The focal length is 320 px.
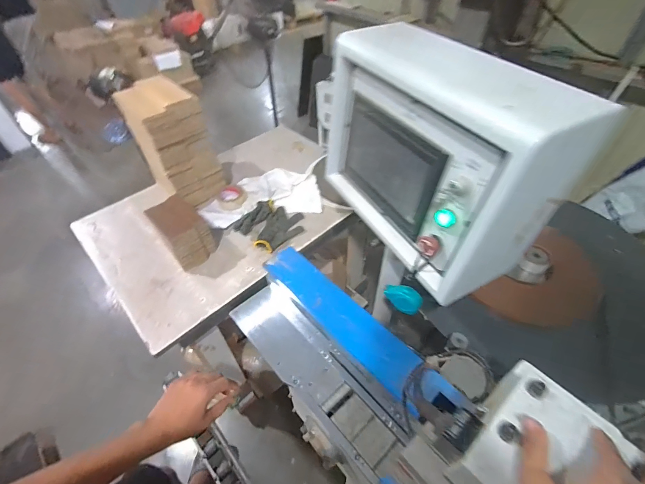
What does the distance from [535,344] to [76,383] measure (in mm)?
2202

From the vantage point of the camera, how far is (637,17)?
1.473m

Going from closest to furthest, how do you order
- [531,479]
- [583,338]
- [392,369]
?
[531,479]
[392,369]
[583,338]

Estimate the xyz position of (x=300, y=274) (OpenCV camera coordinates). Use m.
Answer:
(-0.059, 0.088, 0.851)

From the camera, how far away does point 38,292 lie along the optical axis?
207.8 centimetres

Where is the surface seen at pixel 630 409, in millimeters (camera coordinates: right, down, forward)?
(1051, 570, 1086)

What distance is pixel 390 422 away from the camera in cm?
66.1

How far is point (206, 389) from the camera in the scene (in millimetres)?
559

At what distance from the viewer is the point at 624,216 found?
5.480ft

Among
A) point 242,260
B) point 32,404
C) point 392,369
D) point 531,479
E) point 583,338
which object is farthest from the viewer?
point 32,404

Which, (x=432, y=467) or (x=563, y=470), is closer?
(x=563, y=470)

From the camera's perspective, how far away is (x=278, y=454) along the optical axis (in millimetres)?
1428

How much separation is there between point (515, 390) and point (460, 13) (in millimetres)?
1837

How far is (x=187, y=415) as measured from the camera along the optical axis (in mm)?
529

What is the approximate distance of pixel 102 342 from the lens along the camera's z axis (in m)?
1.854

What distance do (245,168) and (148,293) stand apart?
0.697 m

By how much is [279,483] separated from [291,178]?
1300 millimetres

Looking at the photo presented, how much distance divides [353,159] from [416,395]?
0.526 meters

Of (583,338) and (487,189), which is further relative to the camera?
(583,338)

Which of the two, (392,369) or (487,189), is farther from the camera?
(392,369)

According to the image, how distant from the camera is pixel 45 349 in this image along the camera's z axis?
1.889 meters

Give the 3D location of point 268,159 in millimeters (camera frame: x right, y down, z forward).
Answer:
(-260, -399, 1532)

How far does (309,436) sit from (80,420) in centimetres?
155.6
